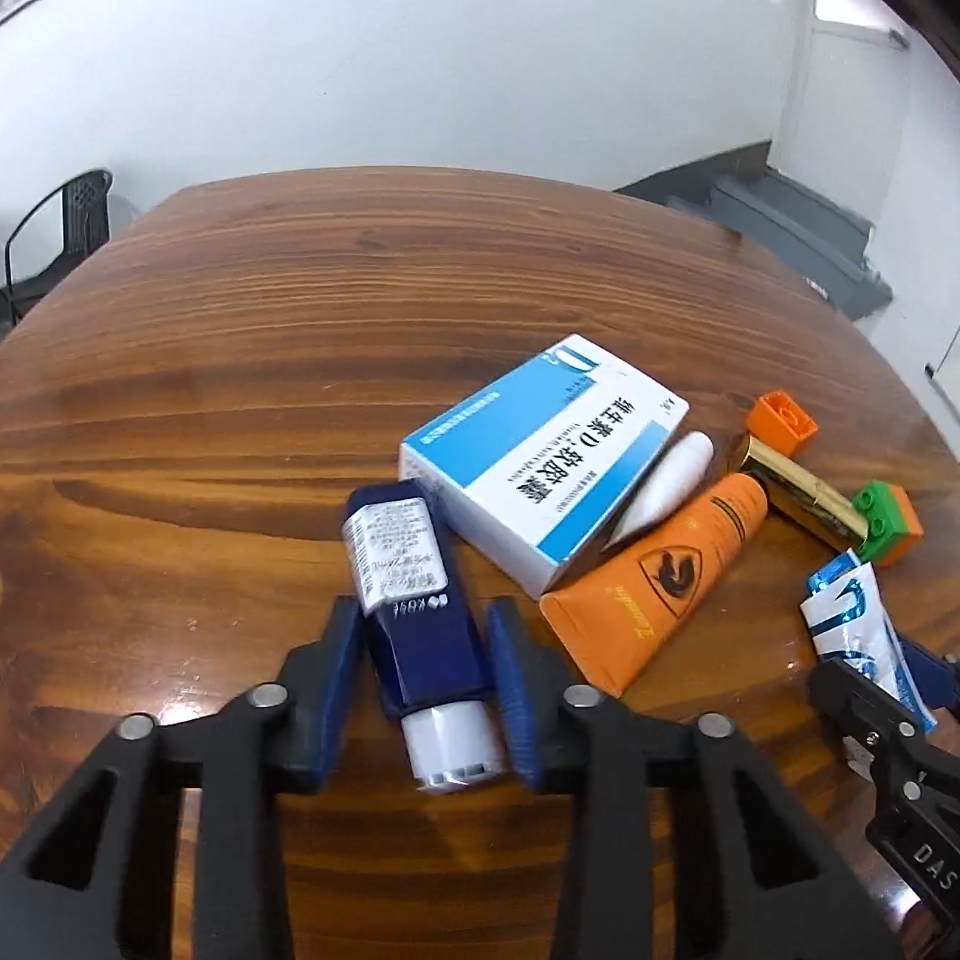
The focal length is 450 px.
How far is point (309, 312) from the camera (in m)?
0.233
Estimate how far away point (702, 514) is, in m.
0.132
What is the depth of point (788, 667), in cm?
11.4
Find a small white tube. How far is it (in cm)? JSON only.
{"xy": [679, 471], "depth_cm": 14.2}
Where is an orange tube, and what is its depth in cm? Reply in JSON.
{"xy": [614, 618], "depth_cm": 11.7}
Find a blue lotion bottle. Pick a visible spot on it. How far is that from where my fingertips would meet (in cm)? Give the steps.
Where the fingertips would meet: pixel (417, 612), depth ≈ 13.1 cm
Blue lotion bottle: pixel (429, 654), depth ≈ 10.2 cm
Ahead = object depth - fingertip depth = 10.2 - 13.1 = -2.9 cm
Right of the fingertips ≈ 0.3 cm
Down from the fingertips ≈ 0.3 cm
Straight-line distance = sqrt(ahead^2 + right^2 + down^2) = sqrt((-2.9)^2 + 0.3^2 + 0.3^2) = 2.9 cm
